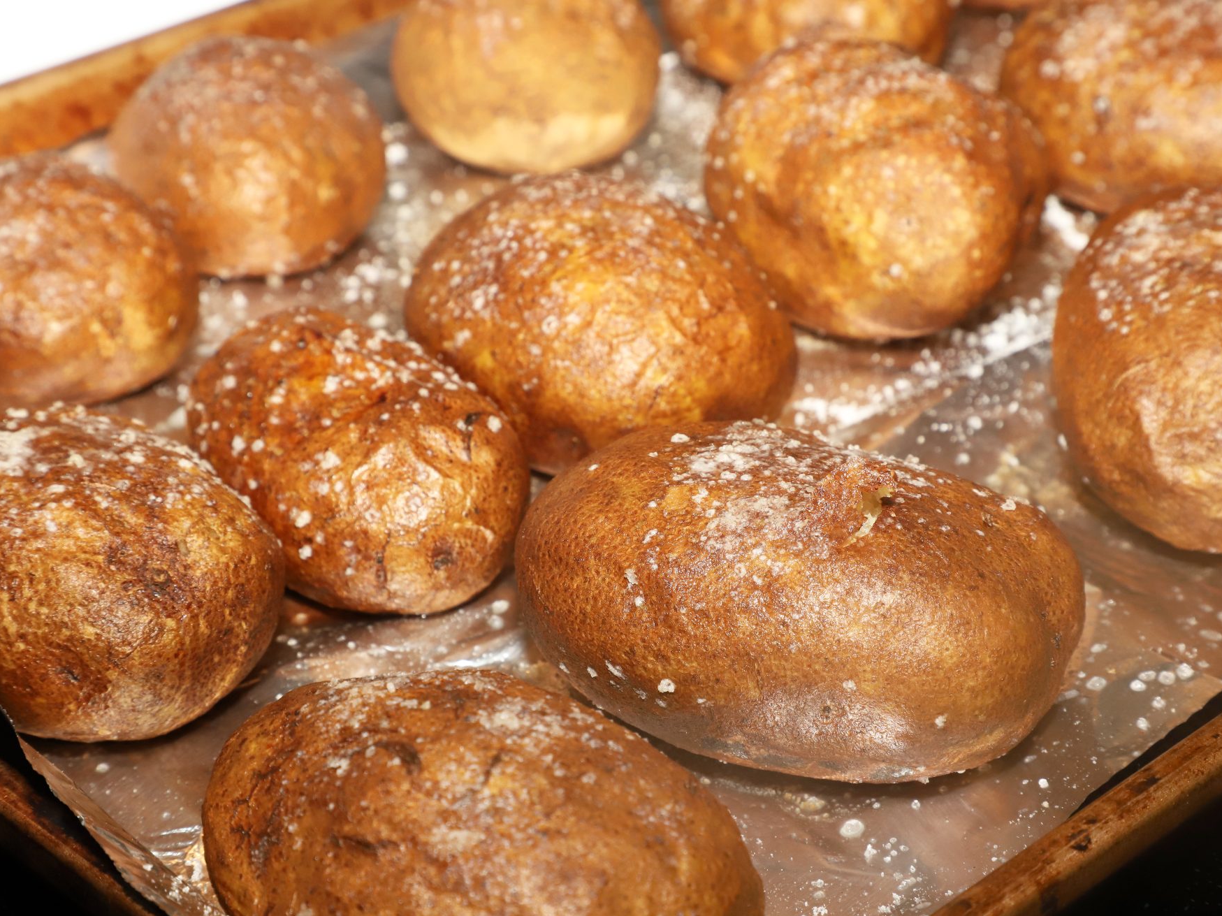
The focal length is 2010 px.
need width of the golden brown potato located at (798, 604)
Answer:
Approximately 63 millimetres.
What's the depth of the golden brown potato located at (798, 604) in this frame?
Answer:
It's about 377 millimetres away.
